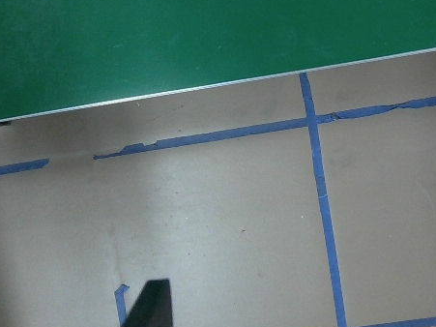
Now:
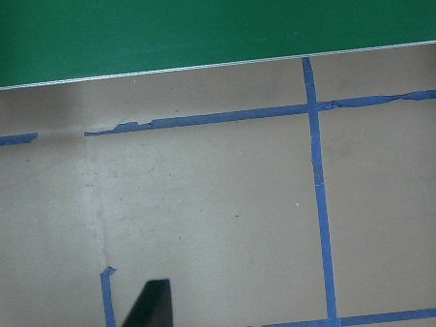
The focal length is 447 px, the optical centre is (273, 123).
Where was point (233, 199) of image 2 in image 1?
[239, 214]
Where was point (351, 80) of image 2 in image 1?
[349, 92]
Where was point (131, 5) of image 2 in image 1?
[129, 33]
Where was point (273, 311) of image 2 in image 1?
[283, 323]
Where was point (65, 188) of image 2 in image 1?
[77, 210]
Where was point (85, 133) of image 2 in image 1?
[94, 156]
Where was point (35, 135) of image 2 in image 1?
[46, 161]
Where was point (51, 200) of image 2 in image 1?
[65, 222]
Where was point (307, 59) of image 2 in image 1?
[305, 74]
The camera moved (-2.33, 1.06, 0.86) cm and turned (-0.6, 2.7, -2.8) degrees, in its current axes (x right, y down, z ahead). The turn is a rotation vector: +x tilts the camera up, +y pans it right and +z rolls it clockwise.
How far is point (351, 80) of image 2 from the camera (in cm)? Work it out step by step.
In image 1: (349, 92)
Lens distortion: small
With the camera's turn undone = (349, 92) rotated by (0.6, -2.7, 2.8) degrees = (329, 91)
Disparity in x = 329 - 351 = -22 px
Pixels from centre = 329 - 273 = 56 px
Depth = (focal length * move right - pixels from centre * move ahead) / disparity = (447 * (-2.33) - 56 * 0.86) / (-22) = (-1041.51 - 48.16) / (-22) = -1089.67 / (-22) = 49.5 cm
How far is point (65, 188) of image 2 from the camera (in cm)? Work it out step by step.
In image 1: (77, 210)
Lens distortion: small
With the camera's turn undone = (77, 210) rotated by (0.6, -2.7, 2.8) degrees = (48, 197)
Disparity in x = 48 - 65 = -17 px
Pixels from centre = 48 - 273 = -225 px
Depth = (focal length * move right - pixels from centre * move ahead) / disparity = (447 * (-2.33) - (-225) * 0.86) / (-17) = (-1041.51 - (-193.5)) / (-17) = -848.01 / (-17) = 49.9 cm
